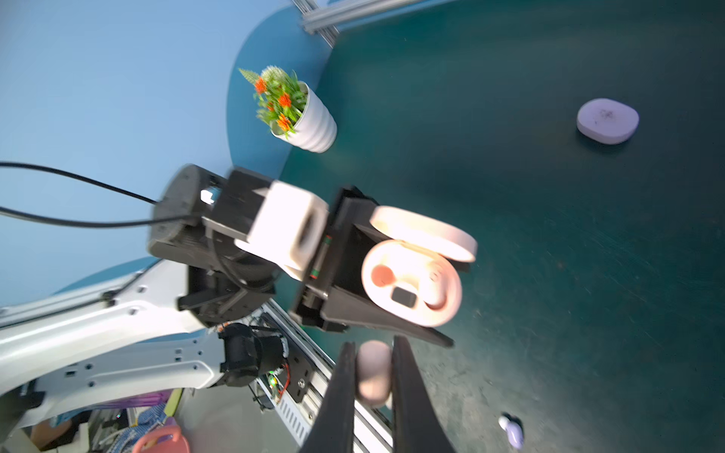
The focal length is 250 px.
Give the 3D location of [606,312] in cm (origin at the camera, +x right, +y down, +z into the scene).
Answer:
(26.5, 10.9, 27.9)

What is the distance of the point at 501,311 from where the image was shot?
334 millimetres

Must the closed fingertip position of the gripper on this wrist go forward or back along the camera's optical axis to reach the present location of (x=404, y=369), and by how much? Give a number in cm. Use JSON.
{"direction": "back", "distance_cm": 1.9}

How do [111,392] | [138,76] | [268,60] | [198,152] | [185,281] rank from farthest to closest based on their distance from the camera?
[268,60] > [198,152] > [138,76] > [111,392] > [185,281]

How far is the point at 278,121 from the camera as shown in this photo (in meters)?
0.541

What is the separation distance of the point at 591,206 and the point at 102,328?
53.3 cm

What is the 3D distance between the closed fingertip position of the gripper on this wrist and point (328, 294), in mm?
73

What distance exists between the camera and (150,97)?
0.536 metres

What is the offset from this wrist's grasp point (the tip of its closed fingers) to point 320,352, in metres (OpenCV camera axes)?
(-0.083, 0.208, 0.387)

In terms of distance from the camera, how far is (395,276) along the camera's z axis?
0.487 feet

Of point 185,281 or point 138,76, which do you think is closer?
point 185,281

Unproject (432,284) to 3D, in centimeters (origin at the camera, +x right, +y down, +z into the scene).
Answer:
(3.6, 3.9, 13.7)

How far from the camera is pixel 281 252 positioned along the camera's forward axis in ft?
0.351

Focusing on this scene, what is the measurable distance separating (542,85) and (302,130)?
1.430 feet

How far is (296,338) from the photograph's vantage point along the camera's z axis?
52.3 cm

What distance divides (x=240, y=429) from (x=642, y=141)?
821 millimetres

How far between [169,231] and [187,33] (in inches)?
22.97

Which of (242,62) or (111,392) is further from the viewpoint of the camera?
(242,62)

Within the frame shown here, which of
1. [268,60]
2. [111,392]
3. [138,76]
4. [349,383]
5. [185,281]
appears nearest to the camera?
[349,383]

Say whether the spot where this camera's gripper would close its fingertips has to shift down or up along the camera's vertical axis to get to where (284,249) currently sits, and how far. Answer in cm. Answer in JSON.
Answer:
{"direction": "up", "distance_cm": 3.4}

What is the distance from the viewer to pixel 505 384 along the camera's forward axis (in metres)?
0.311

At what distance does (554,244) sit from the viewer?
323 millimetres

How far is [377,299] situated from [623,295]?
0.305 metres

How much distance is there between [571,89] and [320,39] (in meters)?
0.665

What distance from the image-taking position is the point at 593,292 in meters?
0.289

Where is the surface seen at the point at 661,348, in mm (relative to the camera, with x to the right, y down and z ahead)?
(292, 132, 251)

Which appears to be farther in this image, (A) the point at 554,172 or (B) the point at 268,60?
(B) the point at 268,60
